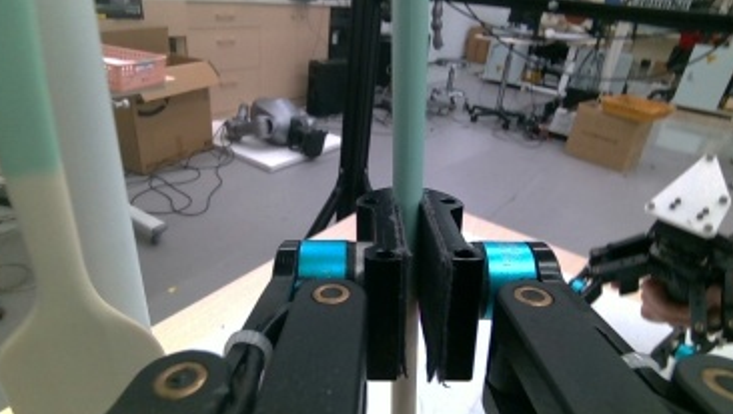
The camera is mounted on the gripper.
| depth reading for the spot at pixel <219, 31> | 2.7 meters. |
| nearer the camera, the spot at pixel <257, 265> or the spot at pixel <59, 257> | The spot at pixel <59, 257>. |
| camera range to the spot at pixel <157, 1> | 2.3 meters. |
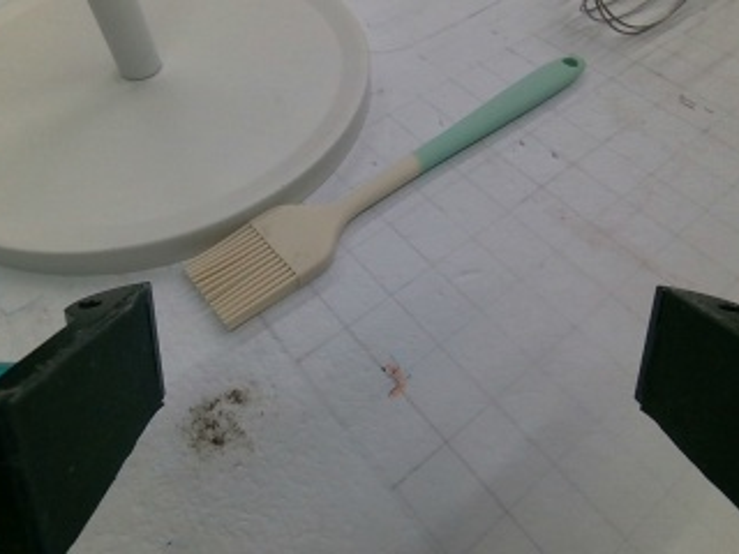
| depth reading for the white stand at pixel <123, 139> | 0.2 meters. |
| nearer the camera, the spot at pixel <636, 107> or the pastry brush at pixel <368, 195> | The pastry brush at pixel <368, 195>. |
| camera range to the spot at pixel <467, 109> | 0.2 meters. |
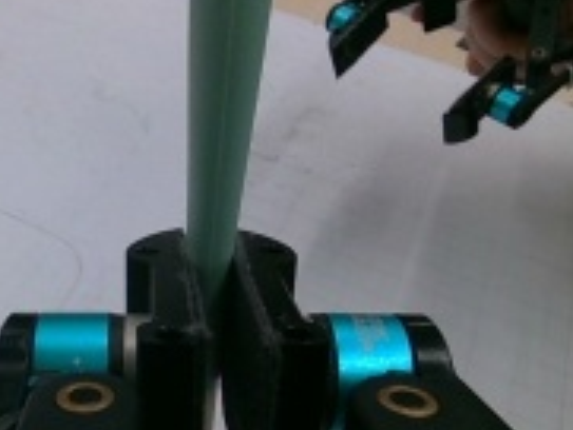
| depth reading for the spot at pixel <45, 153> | 0.4 meters. |
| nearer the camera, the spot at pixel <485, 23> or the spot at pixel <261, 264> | The spot at pixel <261, 264>. |
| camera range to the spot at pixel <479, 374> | 0.4 meters. |
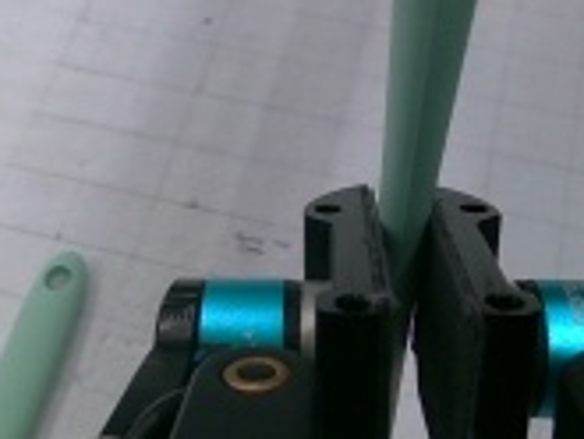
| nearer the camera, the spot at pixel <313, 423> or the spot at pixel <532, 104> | The spot at pixel <313, 423>. |
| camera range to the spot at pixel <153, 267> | 0.2 meters. |
